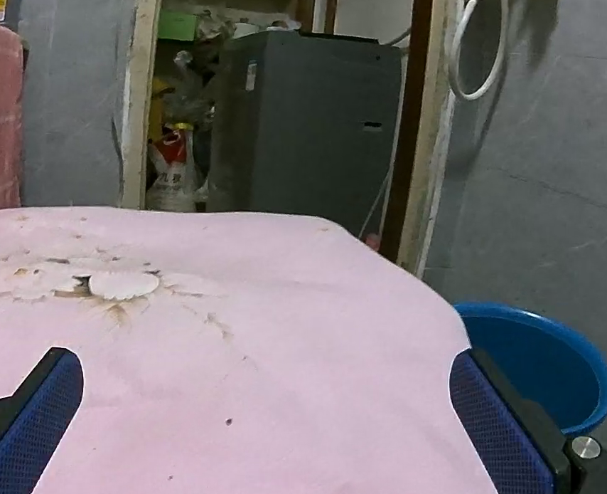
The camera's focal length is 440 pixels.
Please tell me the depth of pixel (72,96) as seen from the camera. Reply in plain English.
The estimated depth of pixel (72,96) from the camera is 0.717 m.
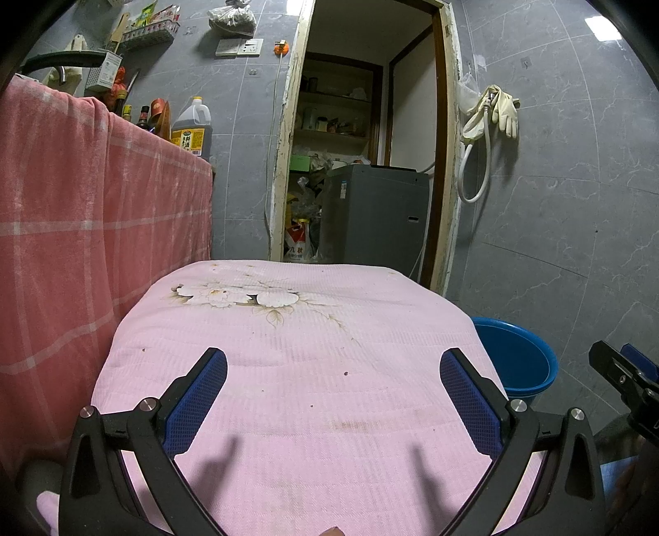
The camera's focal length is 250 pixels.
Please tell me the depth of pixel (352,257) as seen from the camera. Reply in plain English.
The estimated depth of pixel (352,257) from the camera is 1.324 m.
